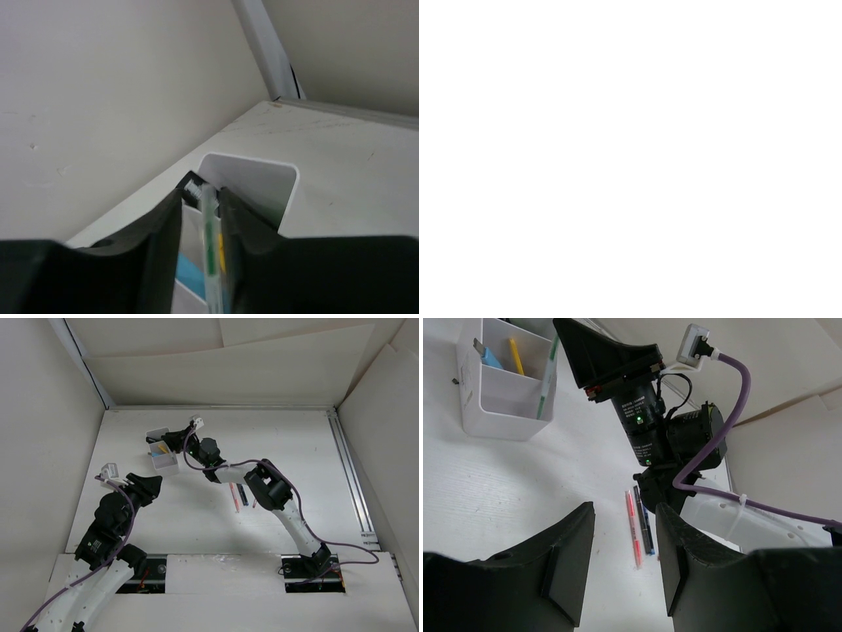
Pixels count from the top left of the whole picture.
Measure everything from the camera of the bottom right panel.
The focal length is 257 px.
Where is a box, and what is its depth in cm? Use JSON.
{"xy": [501, 416], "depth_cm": 30.5}
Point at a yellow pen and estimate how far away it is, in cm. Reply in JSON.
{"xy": [517, 356], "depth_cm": 32.5}
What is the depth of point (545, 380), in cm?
35.2
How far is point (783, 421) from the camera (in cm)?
93.3
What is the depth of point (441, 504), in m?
0.295
